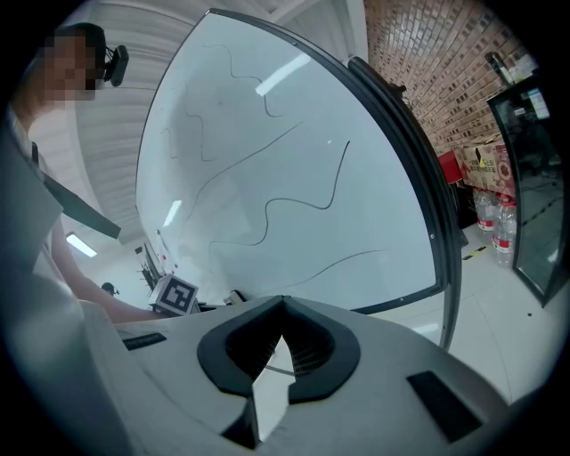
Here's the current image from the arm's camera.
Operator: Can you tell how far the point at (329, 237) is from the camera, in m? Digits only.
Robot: 0.195
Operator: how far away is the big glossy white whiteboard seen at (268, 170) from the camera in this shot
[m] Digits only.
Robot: 0.202
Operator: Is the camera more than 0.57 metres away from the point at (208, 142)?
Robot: No.
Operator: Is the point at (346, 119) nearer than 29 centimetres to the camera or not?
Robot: Yes.
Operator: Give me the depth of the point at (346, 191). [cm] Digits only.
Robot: 16.6
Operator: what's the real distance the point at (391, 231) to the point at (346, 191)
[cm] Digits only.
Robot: 8.3
